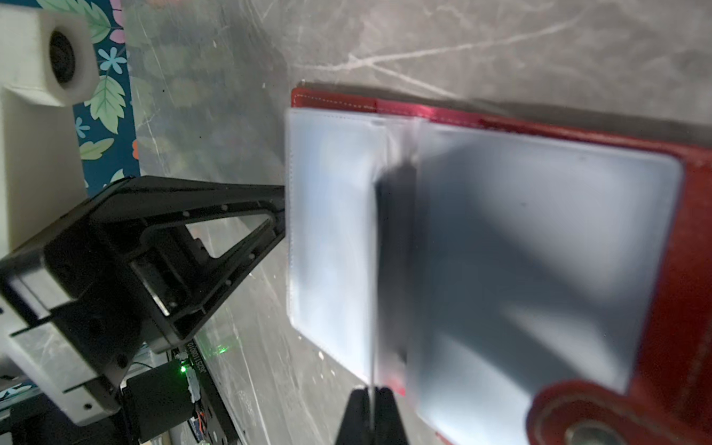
How far does the surface at x=640, y=322 lie from the point of view of this shot?
A. 11.3 centimetres
B. 6.9 centimetres

B

Say the depth of the surface at x=596, y=317.
A. 7.5 centimetres
B. 4.8 centimetres

A

Depth check: which is nearer the camera, the surface at x=150, y=211 or the surface at x=489, y=21?
A. the surface at x=489, y=21
B. the surface at x=150, y=211

A

Distance of the surface at x=448, y=209 from the lens?
A. 41.4 centimetres
B. 20.1 centimetres
C. 9.8 centimetres
D. 4.8 centimetres

C

Would you say the surface at x=234, y=419 is behind the surface at x=275, y=149, depth-wise, from the camera's view?
A. No
B. Yes

B

